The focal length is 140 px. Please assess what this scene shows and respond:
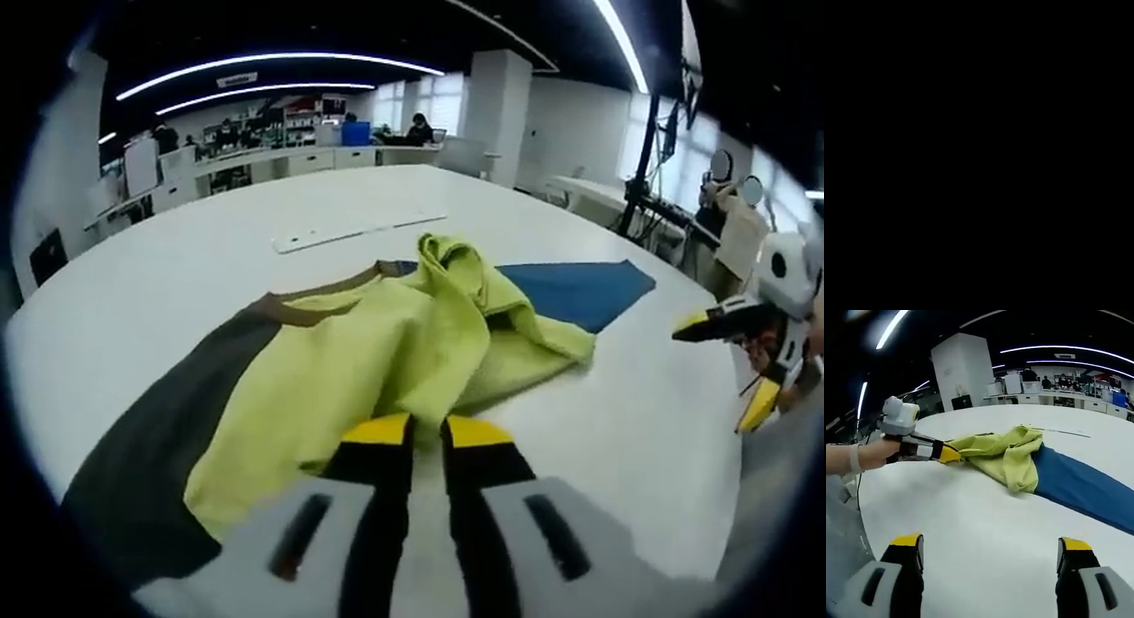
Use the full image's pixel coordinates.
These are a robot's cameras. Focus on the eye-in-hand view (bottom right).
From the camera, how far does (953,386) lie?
2682mm

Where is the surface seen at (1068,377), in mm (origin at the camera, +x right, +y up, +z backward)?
(3361, 3496, -3651)

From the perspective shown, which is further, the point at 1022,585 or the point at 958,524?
the point at 958,524

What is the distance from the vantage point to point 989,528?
0.168 metres

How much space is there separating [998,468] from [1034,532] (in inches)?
5.43

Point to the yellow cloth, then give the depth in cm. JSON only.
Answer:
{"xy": [1001, 454], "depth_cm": 28.2}

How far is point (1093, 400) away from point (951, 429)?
212.8 centimetres

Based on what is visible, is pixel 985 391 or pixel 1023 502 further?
pixel 985 391

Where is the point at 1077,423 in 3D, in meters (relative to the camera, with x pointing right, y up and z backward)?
(0.397, 0.178, -0.435)

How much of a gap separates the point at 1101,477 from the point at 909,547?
0.960 ft

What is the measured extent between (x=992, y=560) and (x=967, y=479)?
0.542 feet

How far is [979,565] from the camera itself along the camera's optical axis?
12.6 centimetres

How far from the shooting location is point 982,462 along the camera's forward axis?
0.281m

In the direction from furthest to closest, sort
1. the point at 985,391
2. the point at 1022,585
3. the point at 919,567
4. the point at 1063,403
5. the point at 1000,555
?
the point at 1063,403 → the point at 985,391 → the point at 1000,555 → the point at 1022,585 → the point at 919,567

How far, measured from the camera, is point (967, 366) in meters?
2.350

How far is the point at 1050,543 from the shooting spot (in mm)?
125

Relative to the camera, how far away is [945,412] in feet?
4.376

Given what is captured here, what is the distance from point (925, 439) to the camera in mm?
272
